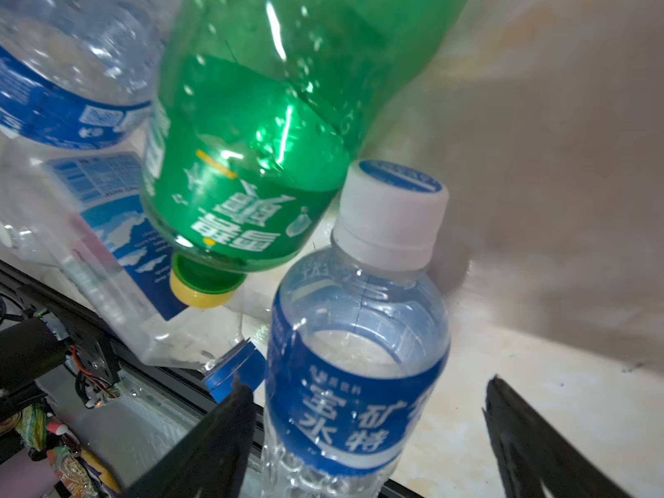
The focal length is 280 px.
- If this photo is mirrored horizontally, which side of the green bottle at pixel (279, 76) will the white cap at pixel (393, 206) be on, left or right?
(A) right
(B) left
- (B)
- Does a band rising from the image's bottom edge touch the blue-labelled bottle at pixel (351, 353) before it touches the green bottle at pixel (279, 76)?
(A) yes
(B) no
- (A)
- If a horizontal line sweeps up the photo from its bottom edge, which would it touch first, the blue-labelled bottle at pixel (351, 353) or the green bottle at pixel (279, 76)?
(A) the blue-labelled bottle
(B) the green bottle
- (A)
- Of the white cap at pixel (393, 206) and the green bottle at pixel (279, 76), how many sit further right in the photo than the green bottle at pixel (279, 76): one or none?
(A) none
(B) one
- (B)
